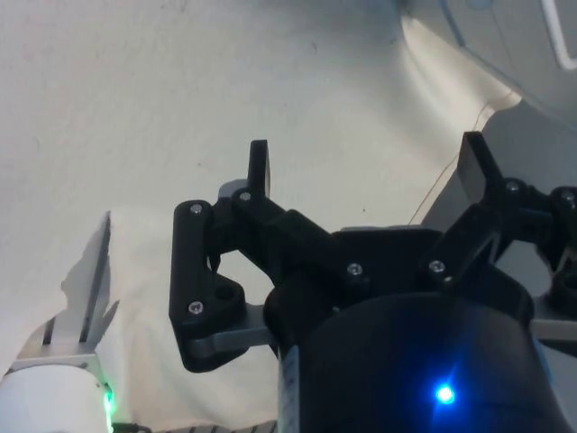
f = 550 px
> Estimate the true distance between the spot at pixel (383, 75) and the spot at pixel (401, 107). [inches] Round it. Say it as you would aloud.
Two inches.
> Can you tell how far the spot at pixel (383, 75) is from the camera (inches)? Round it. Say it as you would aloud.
Twenty-three inches.
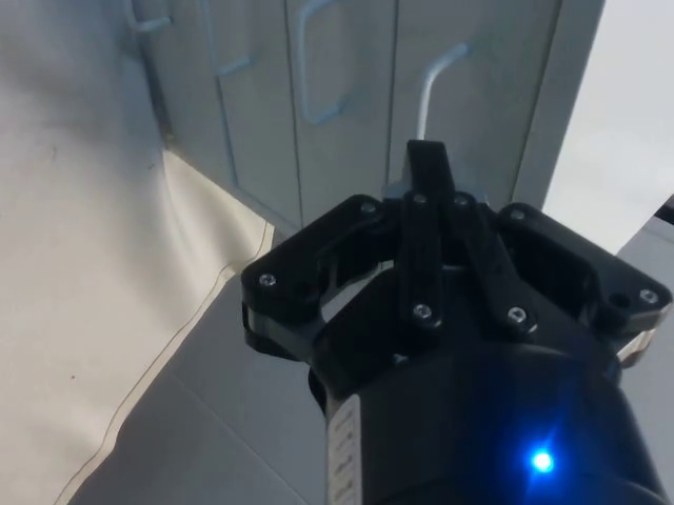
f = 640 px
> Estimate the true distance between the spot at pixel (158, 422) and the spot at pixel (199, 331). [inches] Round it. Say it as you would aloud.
Nine inches.
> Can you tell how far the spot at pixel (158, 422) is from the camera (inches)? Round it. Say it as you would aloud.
Fifty-seven inches.
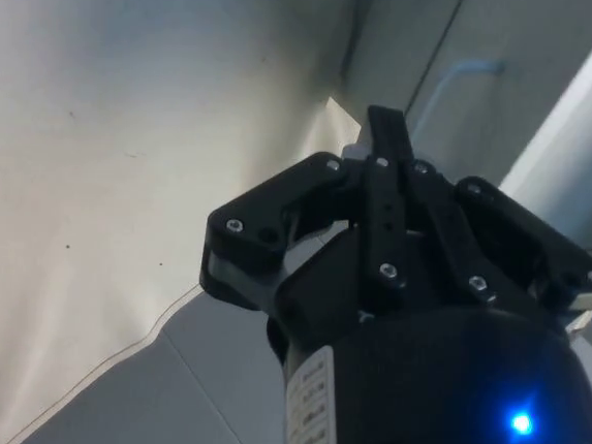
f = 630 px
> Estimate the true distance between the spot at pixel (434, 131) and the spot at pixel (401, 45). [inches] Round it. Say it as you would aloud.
Three inches.
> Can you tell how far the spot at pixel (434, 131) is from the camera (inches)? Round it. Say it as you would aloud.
Twenty-one inches.
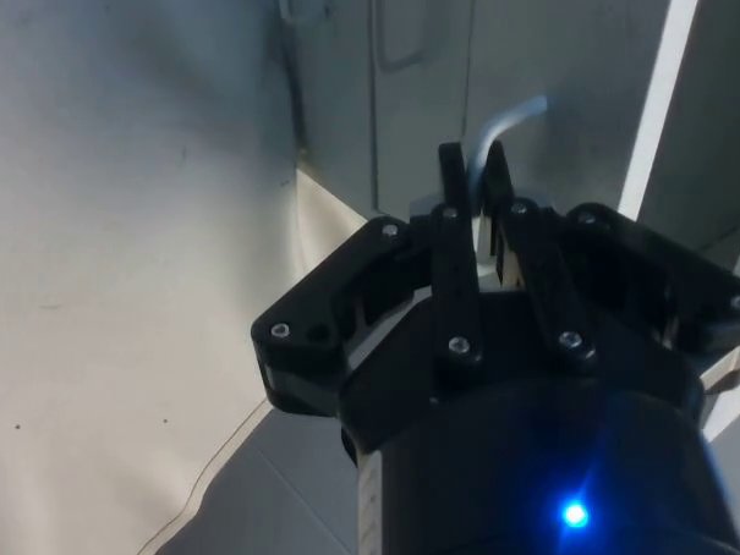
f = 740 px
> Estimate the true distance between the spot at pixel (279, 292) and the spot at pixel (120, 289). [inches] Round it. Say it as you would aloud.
Six inches.
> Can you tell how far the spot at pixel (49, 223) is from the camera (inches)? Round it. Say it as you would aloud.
Eighteen inches.
